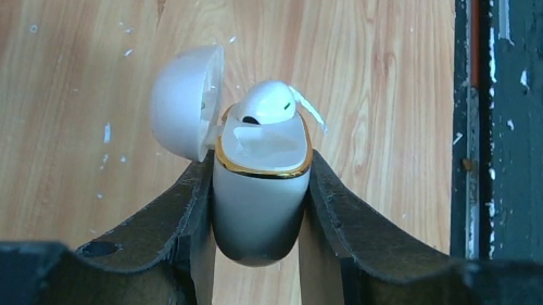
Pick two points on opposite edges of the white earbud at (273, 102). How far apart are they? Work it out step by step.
True span ≈ 1.6 cm
Opposite edges: (239, 102), (297, 102)
Span in the image = 297 - 239 = 58 px
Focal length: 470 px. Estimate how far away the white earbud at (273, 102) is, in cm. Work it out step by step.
Distance = focal length × true span / span in the image = 470 × 1.6 / 58 = 13.0 cm
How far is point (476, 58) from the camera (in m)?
0.346
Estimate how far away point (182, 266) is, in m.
0.068
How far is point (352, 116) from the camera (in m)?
0.269
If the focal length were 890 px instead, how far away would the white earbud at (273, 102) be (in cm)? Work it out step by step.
Distance = focal length × true span / span in the image = 890 × 1.6 / 58 = 24.6 cm
